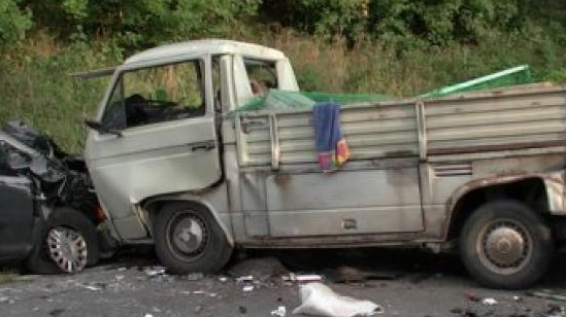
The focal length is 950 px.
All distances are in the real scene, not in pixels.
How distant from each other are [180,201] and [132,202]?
1.52 feet

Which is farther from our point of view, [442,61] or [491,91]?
[442,61]

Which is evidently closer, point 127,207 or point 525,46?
point 127,207

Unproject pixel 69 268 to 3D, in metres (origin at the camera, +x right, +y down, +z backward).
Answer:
(-1.95, 1.01, -8.80)

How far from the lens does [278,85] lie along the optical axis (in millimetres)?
9004

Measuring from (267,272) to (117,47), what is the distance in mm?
7262

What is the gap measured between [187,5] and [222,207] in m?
6.98

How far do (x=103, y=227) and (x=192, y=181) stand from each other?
5.05ft

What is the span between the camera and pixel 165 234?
337 inches

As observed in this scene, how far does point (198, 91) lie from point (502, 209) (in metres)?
2.84

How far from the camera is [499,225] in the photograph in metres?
7.36

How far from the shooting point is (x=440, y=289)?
24.6ft

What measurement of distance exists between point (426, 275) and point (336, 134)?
4.92 ft

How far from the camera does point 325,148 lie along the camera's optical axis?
7720 mm

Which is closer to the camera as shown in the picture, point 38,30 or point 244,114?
point 244,114

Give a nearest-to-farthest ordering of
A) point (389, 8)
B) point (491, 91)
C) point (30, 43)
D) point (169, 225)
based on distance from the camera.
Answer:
point (491, 91) → point (169, 225) → point (30, 43) → point (389, 8)

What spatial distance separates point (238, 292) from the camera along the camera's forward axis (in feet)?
25.2

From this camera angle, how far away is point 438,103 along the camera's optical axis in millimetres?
7416

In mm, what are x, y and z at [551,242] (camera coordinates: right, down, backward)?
(2064, 647, -7220)

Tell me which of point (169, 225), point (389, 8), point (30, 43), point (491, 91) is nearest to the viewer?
point (491, 91)

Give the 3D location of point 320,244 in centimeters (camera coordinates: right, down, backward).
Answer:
(31, 72, -794)

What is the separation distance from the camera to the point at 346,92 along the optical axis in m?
15.3

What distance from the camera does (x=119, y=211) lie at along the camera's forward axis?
872 cm
